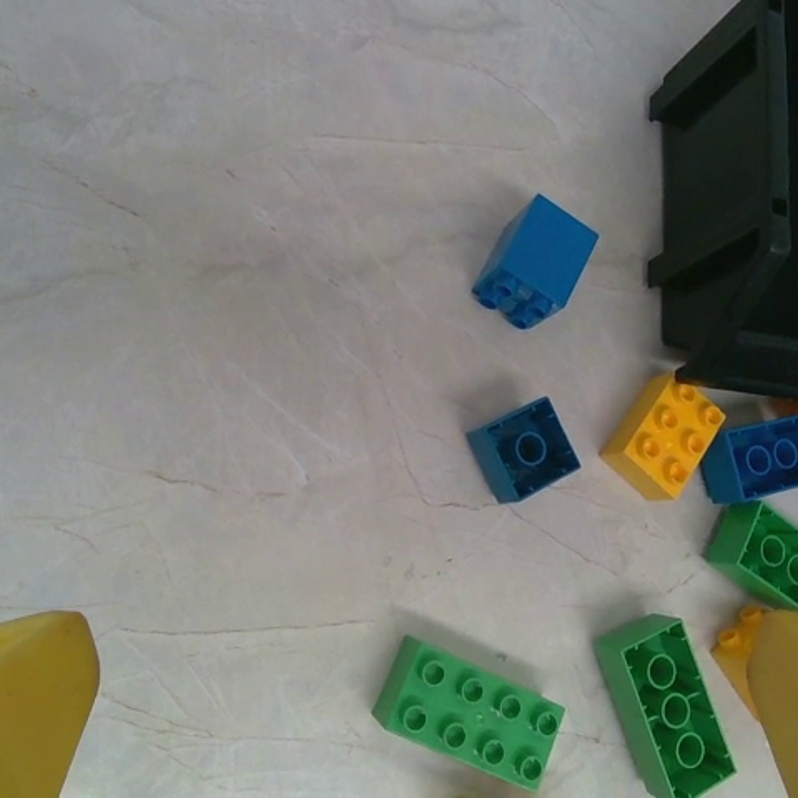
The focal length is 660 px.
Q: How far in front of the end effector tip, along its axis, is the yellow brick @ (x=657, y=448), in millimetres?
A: 168 millimetres
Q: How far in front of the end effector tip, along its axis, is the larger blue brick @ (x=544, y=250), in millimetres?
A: 194 millimetres
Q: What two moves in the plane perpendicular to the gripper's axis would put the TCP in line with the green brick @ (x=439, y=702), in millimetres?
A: 7 millimetres right / 125 millimetres down
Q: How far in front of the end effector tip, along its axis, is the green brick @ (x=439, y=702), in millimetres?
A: 92 millimetres
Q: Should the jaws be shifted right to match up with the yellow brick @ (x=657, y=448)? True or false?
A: true
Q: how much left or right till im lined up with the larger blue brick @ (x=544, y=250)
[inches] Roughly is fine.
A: 2 inches right
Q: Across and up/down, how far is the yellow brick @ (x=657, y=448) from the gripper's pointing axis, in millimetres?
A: 100 millimetres right / 65 millimetres down
